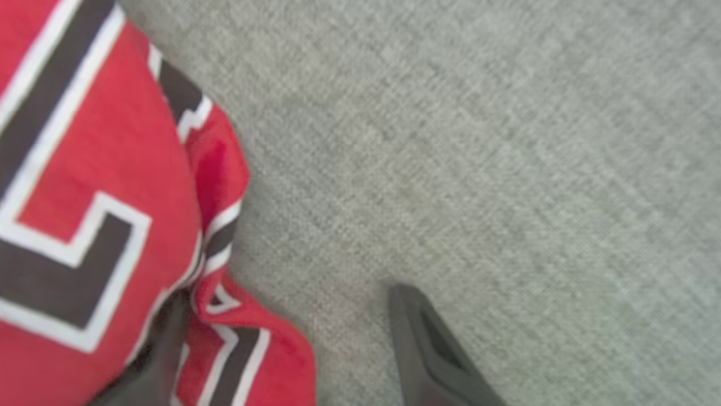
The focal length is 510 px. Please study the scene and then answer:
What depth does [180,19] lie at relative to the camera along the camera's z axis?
0.092 metres

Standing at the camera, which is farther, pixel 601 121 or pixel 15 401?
pixel 601 121

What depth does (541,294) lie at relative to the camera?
99mm

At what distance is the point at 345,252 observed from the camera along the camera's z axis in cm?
9.5

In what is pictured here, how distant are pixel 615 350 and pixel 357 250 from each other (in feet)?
0.166

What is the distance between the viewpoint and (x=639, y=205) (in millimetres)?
100

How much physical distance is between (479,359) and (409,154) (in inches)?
1.58

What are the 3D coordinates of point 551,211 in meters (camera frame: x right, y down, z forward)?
(0.034, 0.002, 0.099)

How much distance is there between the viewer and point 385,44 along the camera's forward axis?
9.5 cm

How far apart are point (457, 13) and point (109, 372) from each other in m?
0.083

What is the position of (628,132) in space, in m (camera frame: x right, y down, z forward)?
(0.046, -0.012, 0.100)

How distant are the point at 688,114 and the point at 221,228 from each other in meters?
0.084

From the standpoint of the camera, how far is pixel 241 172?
0.290ft

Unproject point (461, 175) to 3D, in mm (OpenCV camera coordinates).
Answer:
(18, -5, 97)

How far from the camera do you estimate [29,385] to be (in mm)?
54

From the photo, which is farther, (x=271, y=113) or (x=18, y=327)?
(x=271, y=113)

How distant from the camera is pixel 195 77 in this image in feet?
0.302

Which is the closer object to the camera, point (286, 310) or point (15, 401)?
point (15, 401)

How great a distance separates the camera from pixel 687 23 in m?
0.101

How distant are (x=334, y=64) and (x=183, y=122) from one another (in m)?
0.029

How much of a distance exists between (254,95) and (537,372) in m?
0.073
